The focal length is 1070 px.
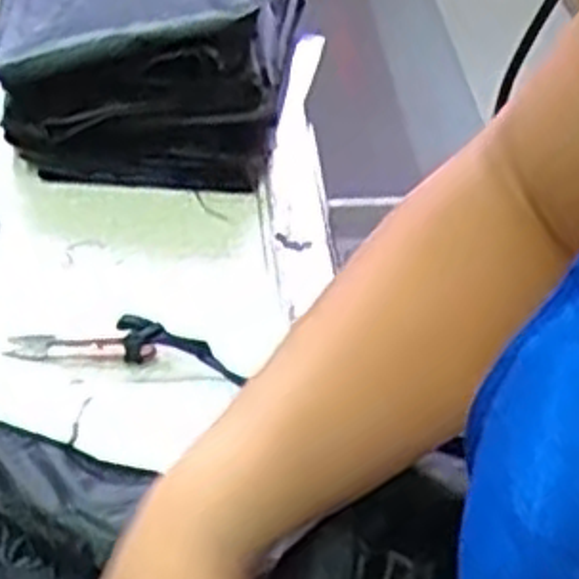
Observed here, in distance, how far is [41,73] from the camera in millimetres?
904

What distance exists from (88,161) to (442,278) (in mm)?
545

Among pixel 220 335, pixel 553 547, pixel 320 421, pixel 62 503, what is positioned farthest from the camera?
pixel 220 335

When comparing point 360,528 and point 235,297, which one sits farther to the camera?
point 235,297

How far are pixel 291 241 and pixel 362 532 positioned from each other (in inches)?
17.01

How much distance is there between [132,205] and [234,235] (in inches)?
3.56

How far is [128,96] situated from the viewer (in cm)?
90.6

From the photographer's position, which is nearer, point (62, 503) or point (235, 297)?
point (62, 503)

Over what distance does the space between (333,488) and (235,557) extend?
0.048 m

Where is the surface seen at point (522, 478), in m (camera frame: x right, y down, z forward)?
(0.053, 0.043, 0.247)

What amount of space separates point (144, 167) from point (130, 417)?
11.11 inches

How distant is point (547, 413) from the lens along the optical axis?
9.71 inches

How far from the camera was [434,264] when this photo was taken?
414mm

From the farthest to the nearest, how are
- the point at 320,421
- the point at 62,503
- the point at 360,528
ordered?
the point at 62,503 > the point at 360,528 > the point at 320,421

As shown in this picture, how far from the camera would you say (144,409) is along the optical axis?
694 millimetres

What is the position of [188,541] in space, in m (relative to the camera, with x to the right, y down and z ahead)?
(-0.035, 0.086, 0.360)

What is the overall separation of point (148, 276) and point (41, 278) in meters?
0.081

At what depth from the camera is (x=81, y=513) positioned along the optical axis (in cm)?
56.4

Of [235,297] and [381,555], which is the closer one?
[381,555]

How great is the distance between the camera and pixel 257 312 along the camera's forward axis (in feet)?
2.745

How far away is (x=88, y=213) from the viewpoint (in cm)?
86.5

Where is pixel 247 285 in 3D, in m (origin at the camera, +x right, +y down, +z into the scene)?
(-0.033, -0.003, 0.842)

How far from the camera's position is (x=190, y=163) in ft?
2.959
